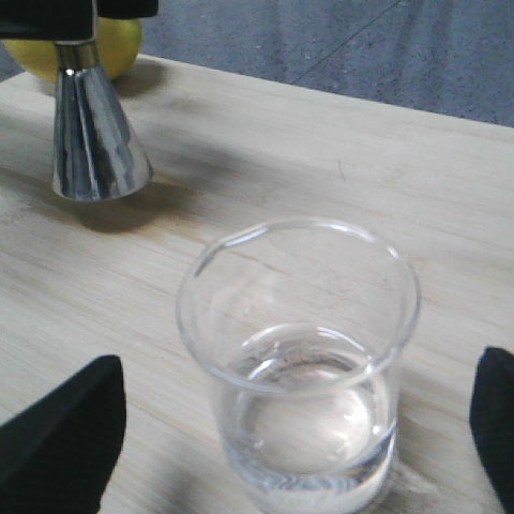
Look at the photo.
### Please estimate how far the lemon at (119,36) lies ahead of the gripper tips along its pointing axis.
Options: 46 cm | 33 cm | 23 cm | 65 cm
23 cm

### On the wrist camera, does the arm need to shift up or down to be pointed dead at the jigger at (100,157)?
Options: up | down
up

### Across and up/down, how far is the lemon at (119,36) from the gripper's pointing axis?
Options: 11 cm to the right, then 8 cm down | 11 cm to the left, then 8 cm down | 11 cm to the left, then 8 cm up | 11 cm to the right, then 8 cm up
11 cm to the left, then 8 cm up

